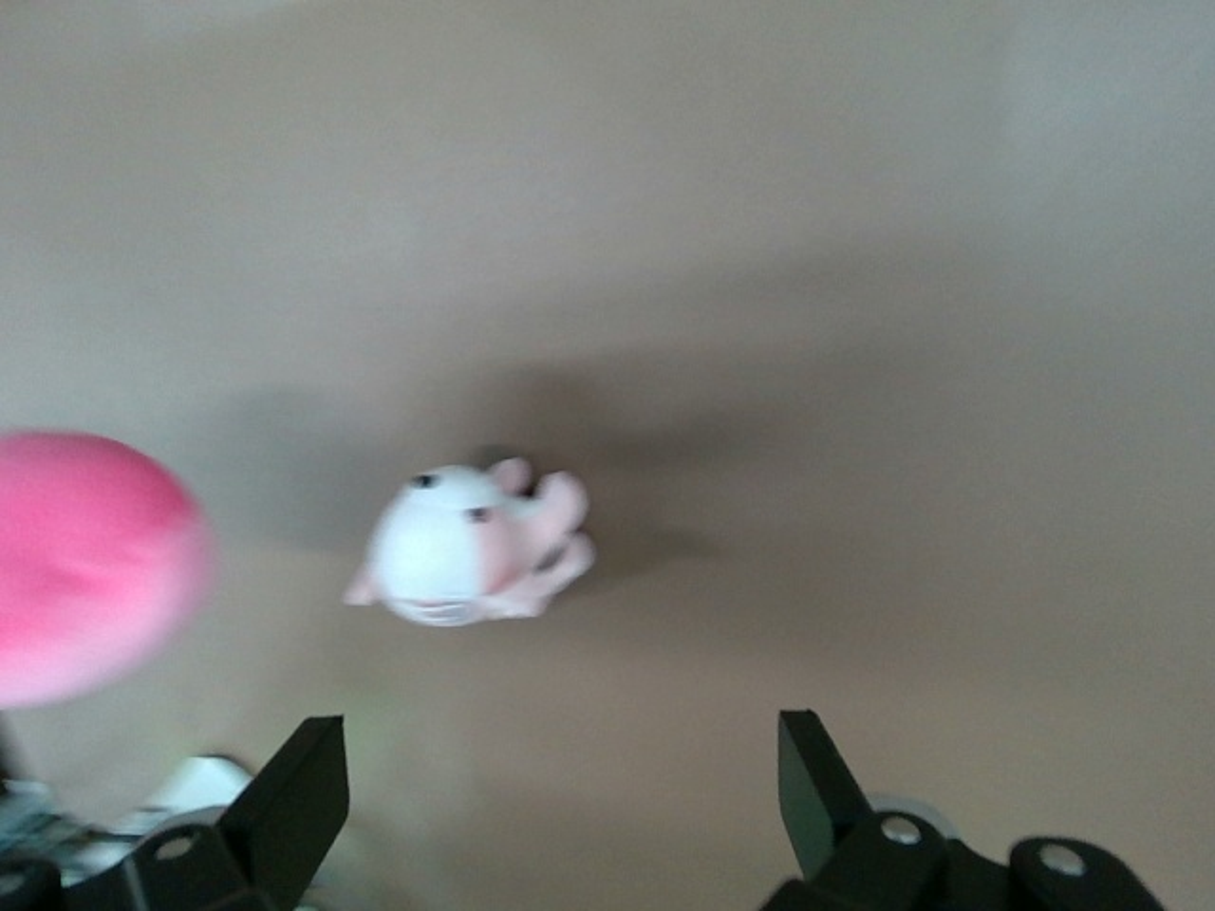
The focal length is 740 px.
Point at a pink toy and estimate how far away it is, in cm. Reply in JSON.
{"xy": [466, 551], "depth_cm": 48.7}
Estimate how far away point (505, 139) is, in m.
0.53
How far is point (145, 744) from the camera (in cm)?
109.7
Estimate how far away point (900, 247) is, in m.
0.45
